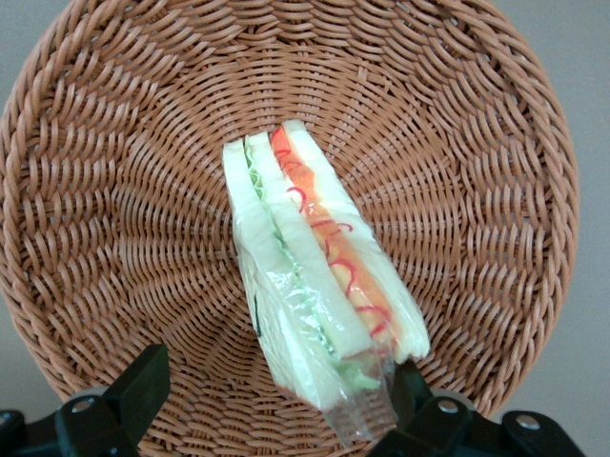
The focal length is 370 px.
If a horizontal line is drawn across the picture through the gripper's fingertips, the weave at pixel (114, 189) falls above it.
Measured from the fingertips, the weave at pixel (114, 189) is 149mm away.
